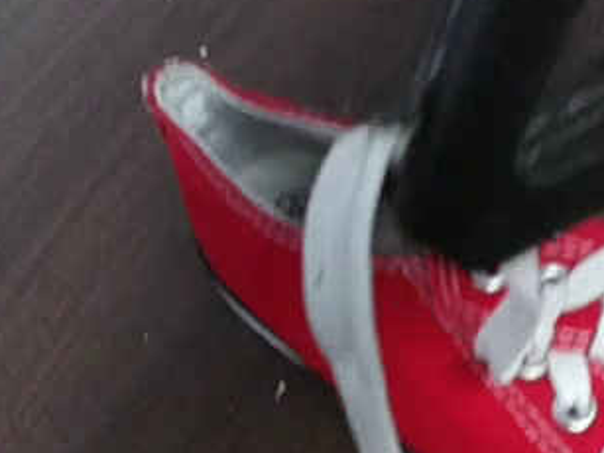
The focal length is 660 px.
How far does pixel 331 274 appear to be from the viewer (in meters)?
0.077

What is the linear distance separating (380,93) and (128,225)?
110 millimetres

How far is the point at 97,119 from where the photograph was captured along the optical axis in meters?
0.293

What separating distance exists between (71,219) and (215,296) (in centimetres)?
8.3

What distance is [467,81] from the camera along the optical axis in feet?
0.221

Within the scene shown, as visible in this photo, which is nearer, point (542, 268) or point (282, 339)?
point (542, 268)

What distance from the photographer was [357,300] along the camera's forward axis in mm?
76

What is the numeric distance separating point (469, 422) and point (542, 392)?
0.017 metres

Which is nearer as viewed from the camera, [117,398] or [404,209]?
[404,209]

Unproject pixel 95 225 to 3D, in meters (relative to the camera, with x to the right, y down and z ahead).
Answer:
(-0.084, -0.001, 0.262)

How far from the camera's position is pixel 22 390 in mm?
238

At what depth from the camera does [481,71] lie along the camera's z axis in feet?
0.216

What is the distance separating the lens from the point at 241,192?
0.168m

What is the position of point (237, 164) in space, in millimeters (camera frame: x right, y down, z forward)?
(-17, -16, 171)

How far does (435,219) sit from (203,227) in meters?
0.118

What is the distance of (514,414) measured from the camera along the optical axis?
0.131m

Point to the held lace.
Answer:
(361,357)

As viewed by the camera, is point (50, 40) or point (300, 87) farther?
point (50, 40)
